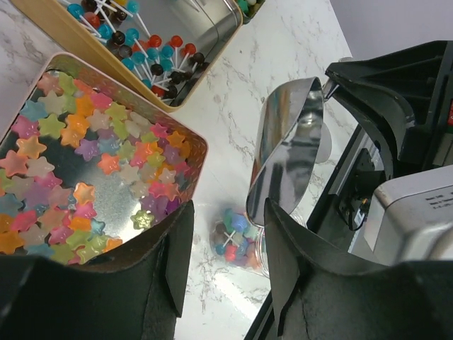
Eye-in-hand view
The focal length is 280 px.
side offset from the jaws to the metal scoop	right 0.036 m
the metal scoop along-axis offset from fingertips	0.039 m
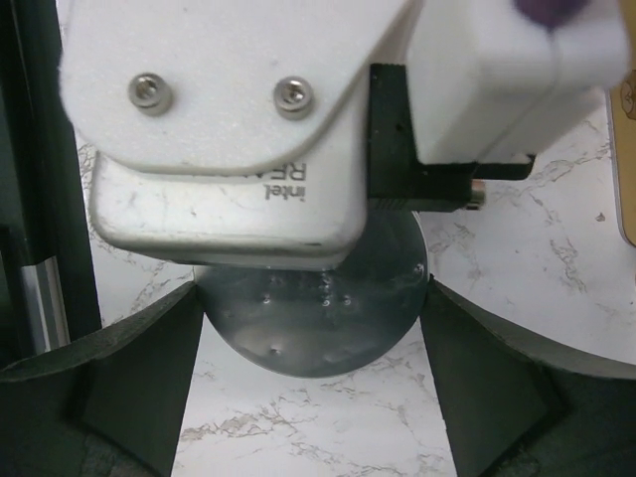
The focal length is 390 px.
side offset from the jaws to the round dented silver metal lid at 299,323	left 0.004 m
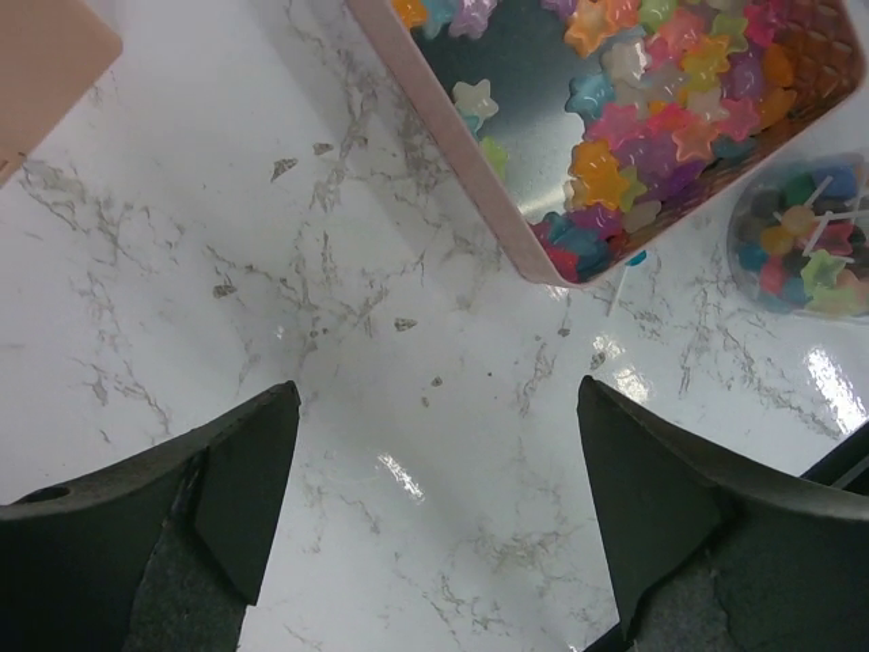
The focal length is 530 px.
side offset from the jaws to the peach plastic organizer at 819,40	right 0.175 m
